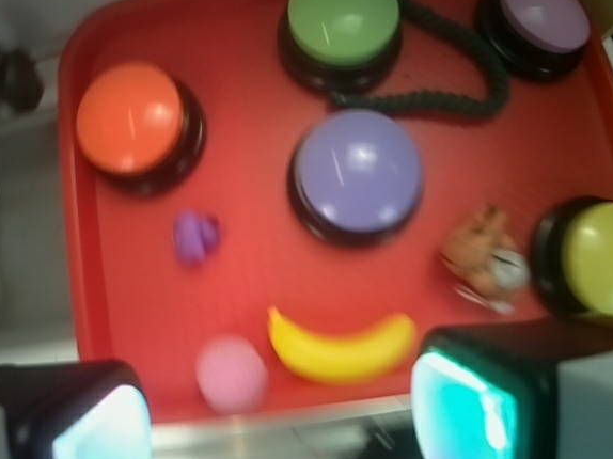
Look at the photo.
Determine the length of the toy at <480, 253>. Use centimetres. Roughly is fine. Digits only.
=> 6
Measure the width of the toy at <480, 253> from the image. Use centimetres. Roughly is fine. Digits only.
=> 4
